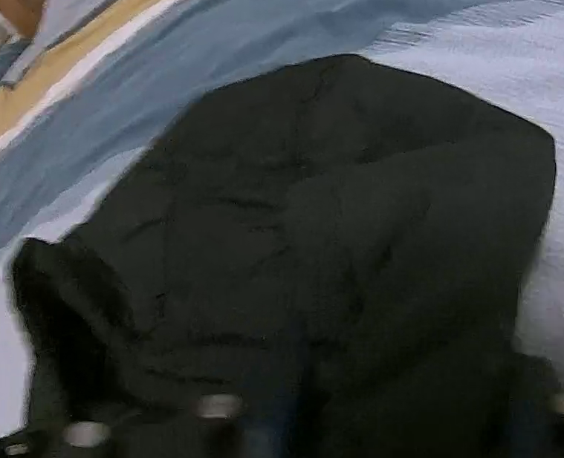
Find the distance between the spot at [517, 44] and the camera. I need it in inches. Its depth is about 8.8 in.
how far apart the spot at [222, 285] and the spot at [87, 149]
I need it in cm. Just about 38.1 cm.
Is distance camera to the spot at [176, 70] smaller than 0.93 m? Yes
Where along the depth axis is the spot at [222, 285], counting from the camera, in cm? It's about 19.0 cm away.
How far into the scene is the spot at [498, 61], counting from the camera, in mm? 224 mm from the camera.
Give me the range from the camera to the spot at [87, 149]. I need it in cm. 49.2 cm from the camera.
